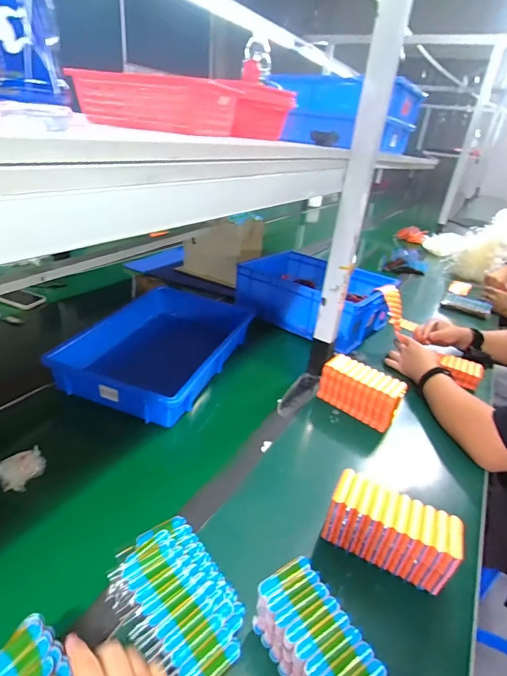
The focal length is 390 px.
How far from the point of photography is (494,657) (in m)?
1.15

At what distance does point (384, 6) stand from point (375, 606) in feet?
2.82

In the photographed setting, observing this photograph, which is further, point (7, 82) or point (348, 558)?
point (348, 558)

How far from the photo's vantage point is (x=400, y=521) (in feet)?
1.63

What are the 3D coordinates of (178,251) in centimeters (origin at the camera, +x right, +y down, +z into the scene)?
(-28.2, -32.1, 145.3)

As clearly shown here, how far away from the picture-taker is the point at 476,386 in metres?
0.99

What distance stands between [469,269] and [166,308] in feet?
5.02

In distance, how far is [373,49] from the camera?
0.64m

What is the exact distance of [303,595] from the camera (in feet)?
1.35

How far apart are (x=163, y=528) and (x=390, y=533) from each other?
0.30m

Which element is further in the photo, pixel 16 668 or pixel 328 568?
pixel 328 568

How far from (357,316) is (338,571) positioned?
0.65 m

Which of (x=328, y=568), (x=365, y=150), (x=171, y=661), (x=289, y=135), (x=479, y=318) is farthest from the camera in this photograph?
(x=479, y=318)

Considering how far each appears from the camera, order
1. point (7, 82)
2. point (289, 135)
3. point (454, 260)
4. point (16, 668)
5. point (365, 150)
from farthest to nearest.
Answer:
1. point (454, 260)
2. point (289, 135)
3. point (365, 150)
4. point (16, 668)
5. point (7, 82)

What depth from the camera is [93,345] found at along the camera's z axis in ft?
2.71

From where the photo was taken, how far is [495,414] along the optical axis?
0.74 m

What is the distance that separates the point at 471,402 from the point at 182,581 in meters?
0.63

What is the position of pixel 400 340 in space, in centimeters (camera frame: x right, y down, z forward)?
(39.4, 0.7, 106.0)

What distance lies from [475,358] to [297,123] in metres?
0.81

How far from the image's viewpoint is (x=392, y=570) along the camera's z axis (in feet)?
1.74

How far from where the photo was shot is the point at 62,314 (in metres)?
1.40

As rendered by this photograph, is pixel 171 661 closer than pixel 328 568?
Yes

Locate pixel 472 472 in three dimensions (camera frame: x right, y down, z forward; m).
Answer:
(0.410, 0.251, 0.742)
